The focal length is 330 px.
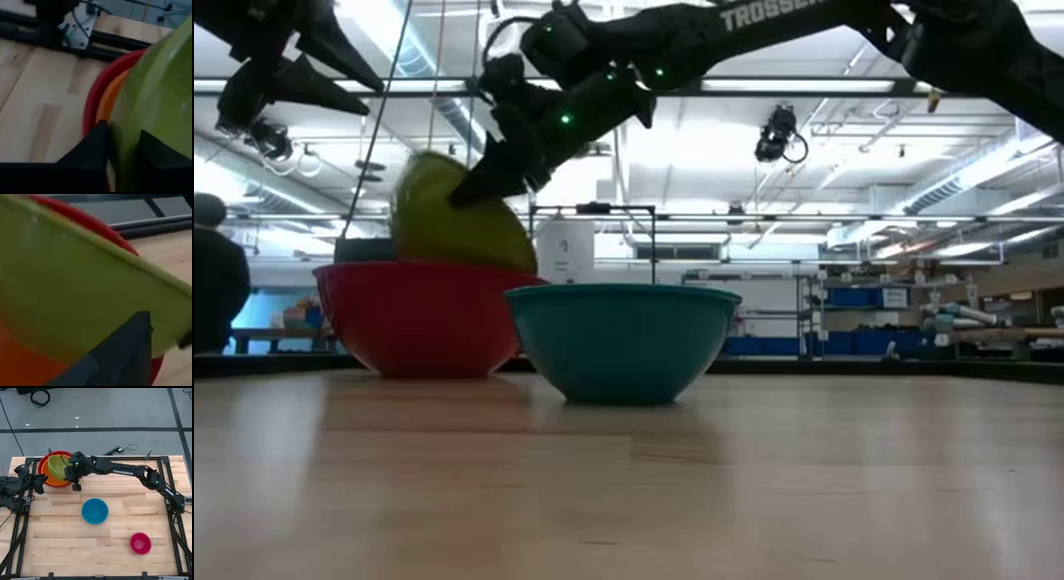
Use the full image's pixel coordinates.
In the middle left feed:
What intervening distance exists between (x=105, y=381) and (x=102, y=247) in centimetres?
10.9

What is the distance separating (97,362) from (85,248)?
103 mm

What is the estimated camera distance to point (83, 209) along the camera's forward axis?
1.985 metres

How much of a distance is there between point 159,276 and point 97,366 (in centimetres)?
10.7

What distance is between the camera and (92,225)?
0.363 meters

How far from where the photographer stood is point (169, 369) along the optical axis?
1.357ft

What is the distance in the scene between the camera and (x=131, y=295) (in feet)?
0.572

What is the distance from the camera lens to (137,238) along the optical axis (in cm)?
55.6

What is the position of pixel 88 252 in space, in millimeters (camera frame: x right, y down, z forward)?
(-3, -18, 169)

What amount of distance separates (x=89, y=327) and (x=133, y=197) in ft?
7.050

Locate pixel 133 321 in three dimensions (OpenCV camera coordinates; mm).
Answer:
(11, 9, 96)

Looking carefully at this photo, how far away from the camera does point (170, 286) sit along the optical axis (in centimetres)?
17.5

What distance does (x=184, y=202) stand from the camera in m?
2.376

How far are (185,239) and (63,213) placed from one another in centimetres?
29.8

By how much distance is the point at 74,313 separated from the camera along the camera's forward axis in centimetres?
18.2

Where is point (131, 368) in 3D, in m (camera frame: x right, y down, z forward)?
(0.008, 0.017, 0.072)

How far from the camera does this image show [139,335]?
86 mm
